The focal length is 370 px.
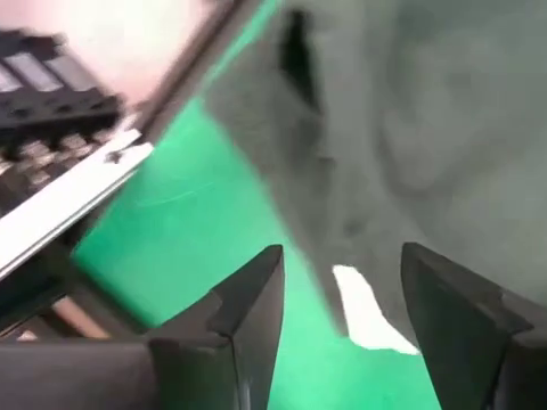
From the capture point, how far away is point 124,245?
0.898 ft

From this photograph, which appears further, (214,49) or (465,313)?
(214,49)

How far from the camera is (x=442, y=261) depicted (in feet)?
0.28

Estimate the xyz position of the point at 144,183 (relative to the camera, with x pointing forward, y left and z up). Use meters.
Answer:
(0.253, 0.085, 0.014)

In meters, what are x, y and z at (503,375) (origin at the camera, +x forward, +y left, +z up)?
(0.059, -0.039, -0.029)

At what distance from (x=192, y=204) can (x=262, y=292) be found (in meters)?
0.18

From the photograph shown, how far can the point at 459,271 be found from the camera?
0.08 meters

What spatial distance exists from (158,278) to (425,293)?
0.22 metres

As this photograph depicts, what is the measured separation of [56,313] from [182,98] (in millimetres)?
202

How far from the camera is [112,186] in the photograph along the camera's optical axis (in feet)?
0.80

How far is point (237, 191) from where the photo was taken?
0.775 ft

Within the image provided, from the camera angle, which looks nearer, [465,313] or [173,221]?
[465,313]

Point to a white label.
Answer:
(369, 313)

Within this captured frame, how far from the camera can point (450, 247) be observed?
7.55 inches

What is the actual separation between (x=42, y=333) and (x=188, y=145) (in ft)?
0.67

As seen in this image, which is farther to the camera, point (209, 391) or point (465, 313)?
point (465, 313)

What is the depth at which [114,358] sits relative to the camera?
0.115ft

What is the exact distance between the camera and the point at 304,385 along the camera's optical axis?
266 mm
